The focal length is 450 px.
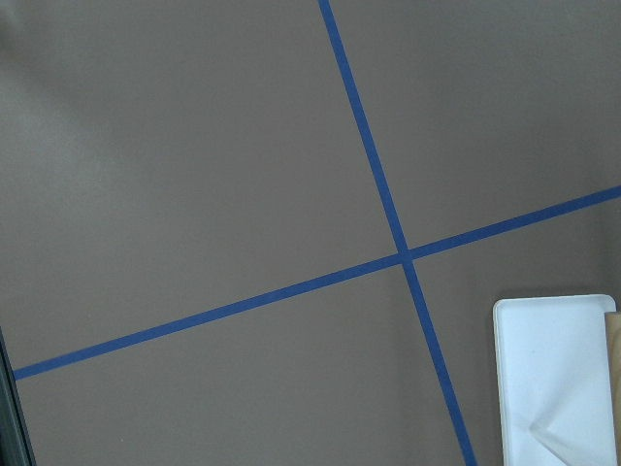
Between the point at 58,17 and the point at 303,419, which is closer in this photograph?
the point at 303,419

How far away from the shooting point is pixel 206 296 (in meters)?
0.43

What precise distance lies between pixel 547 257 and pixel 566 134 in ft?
0.38

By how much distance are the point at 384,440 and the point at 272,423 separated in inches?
4.12

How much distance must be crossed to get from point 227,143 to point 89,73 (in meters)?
0.16

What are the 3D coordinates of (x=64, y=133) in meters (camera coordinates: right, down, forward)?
(-0.248, -0.103, 0.453)

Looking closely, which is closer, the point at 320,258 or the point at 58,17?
the point at 320,258

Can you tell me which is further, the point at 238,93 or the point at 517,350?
the point at 238,93

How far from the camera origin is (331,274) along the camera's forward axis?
1.399 ft

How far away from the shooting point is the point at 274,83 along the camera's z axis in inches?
17.42

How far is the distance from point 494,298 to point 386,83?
227 millimetres

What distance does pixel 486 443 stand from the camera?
0.41m

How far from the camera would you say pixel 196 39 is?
45.1 cm

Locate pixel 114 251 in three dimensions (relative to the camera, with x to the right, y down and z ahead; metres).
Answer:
(-0.193, 0.016, 0.442)

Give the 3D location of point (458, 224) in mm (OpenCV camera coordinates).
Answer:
(138, -10, 422)

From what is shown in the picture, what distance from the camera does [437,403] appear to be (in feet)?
1.35

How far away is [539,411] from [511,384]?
32 mm

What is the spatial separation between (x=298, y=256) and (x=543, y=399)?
256 millimetres

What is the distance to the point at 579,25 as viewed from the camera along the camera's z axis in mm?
426

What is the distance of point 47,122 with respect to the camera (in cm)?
45.5

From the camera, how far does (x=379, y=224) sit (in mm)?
427
